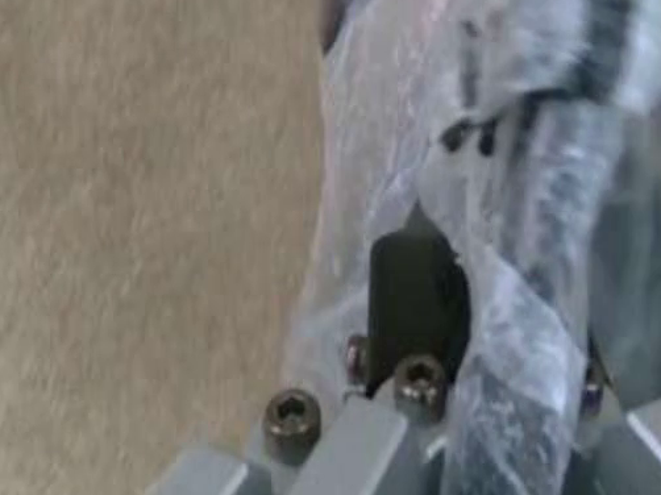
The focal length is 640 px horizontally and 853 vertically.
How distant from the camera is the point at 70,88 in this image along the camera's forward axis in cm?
37.6

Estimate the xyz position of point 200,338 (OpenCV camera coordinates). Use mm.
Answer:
(-72, 38, 368)

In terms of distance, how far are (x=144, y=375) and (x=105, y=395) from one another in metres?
0.021

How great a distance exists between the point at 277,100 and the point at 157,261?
0.318 ft

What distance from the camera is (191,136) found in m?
0.376

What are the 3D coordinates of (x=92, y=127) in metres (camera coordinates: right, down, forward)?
(-0.133, -0.051, 0.375)

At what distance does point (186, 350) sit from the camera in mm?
367

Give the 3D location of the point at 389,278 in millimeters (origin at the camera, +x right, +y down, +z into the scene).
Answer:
(12, 5, 127)

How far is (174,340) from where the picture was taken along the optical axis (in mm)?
367

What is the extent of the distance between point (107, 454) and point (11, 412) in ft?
0.175

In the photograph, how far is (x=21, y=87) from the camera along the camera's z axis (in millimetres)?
375

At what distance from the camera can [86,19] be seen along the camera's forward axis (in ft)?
1.245

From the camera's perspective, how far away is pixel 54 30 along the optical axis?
1.241 feet

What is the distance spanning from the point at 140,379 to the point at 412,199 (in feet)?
0.857

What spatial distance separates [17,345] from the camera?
14.35 inches

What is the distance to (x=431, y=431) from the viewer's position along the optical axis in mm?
102

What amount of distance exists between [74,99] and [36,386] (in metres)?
0.121
